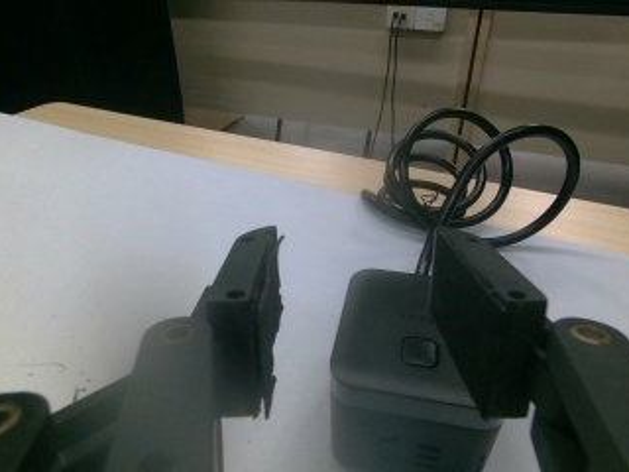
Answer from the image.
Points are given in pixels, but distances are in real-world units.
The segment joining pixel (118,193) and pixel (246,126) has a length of one hundred fifty-six centimetres.
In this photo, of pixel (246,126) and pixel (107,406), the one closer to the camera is pixel (107,406).
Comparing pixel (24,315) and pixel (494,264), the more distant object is pixel (24,315).
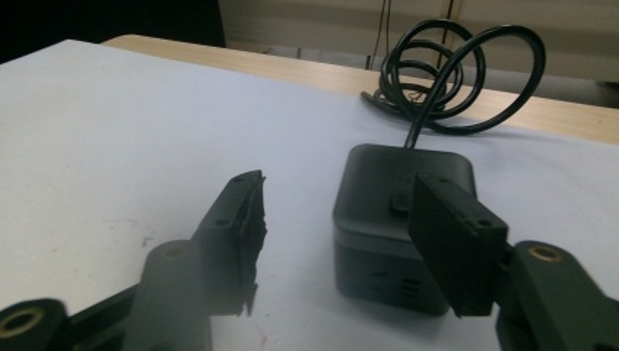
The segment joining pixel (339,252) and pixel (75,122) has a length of thirty-two centimetres.
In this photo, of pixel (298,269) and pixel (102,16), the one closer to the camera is pixel (298,269).
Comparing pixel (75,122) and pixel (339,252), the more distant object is pixel (75,122).
